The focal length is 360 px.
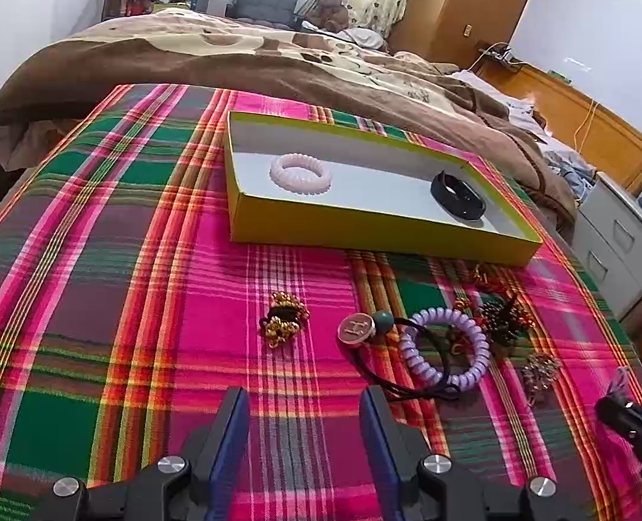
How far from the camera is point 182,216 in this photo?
22.1cm

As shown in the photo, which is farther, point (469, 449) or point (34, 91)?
point (34, 91)

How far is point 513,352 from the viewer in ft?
0.723

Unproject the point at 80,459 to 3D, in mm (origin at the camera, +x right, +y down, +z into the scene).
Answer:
(-91, 72, 98)

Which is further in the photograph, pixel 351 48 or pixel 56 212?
pixel 351 48

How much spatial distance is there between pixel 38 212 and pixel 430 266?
281 millimetres

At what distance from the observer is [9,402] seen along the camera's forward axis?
9.9cm

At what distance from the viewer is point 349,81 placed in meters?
0.932

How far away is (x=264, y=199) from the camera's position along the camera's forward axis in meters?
0.198

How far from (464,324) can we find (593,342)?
0.197 m

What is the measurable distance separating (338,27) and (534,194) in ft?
7.061

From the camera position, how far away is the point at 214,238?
214mm

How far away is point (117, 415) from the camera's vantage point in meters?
0.118

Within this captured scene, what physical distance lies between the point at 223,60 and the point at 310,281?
743 mm

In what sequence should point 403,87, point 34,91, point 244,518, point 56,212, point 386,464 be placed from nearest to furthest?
point 386,464, point 244,518, point 56,212, point 34,91, point 403,87

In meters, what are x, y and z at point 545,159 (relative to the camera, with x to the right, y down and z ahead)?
(0.873, -0.418, 1.180)

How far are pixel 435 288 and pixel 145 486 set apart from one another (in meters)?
0.221

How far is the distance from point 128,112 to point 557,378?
453 mm

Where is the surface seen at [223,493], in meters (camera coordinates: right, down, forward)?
(-0.023, 0.055, 0.070)

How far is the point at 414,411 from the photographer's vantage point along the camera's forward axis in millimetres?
164

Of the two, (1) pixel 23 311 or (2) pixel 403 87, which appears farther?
(2) pixel 403 87

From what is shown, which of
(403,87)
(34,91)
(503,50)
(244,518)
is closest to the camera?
(244,518)

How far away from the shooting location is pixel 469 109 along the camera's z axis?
1.323 m
